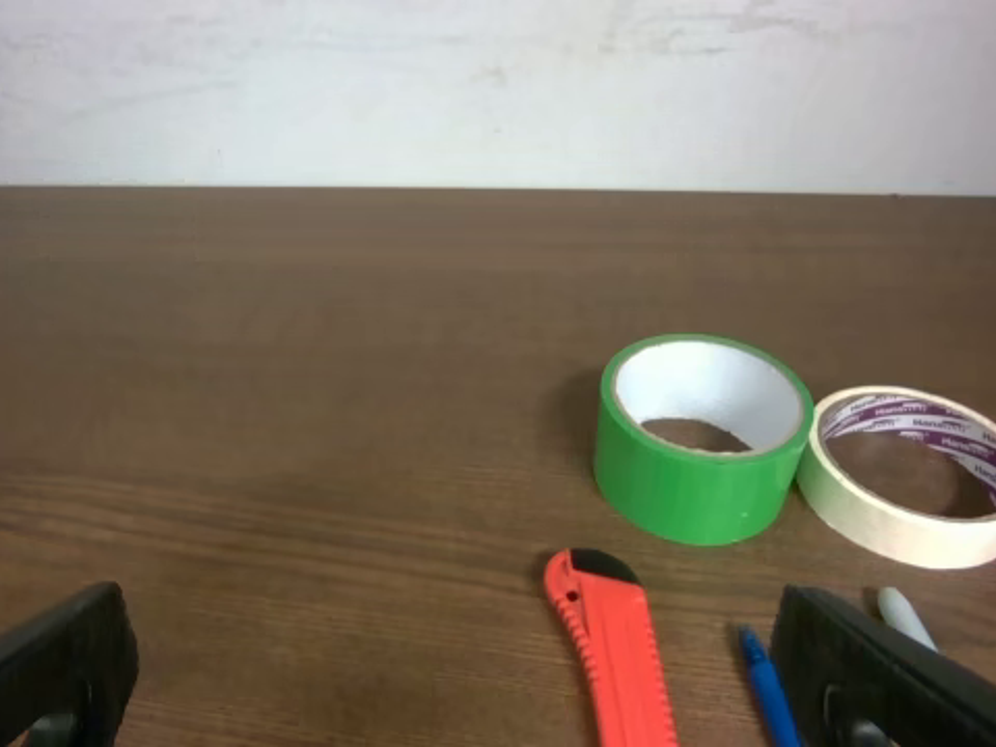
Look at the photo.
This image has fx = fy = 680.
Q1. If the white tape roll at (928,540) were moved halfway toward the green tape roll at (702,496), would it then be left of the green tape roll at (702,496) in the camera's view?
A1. No

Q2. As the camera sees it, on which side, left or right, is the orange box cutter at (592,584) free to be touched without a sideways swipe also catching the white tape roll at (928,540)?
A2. Left

